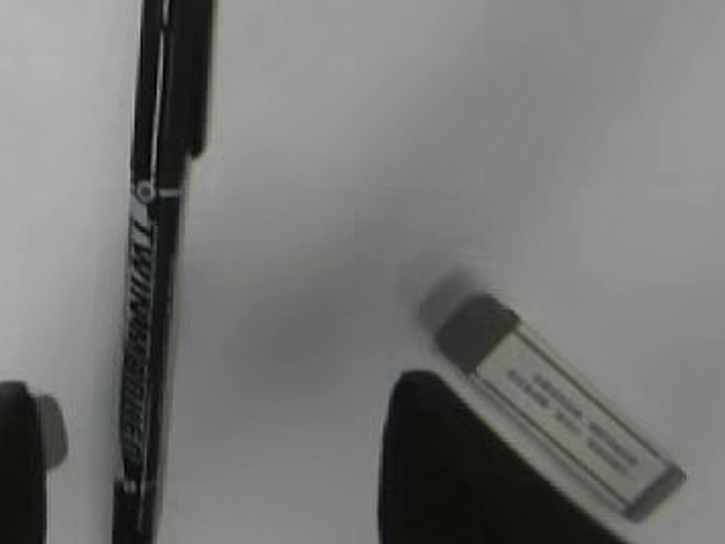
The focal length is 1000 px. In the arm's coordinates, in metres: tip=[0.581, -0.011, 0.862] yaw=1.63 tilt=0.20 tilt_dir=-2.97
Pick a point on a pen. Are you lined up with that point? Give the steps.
Pen: pixel (161, 245)
Spot straight below the gripper: (219, 269)
Gap right in the picture ≈ -0.012 m
Gap up in the picture ≈ 0.007 m
Picture right, in the arm's axes = (cos(yaw), sin(yaw)) = (cos(1.63), sin(1.63)) = (-0.059, 0.998)
Picture up, in the arm's axes = (-sin(yaw), cos(yaw)) = (-0.998, -0.059)
Move = gap right × picture right + gap up × picture up = -0.012 × (-0.059, 0.998) + 0.007 × (-0.998, -0.059) = (-0.006, -0.012) m
Target = tip + move = (0.581, -0.011) + (-0.006, -0.012) = (0.575, -0.023) m
Length of the move = √((-0.006)² + (-0.012)²) = 0.013 m
Lined up (within 0.02 m)? 0.013 < 0.02, so yes
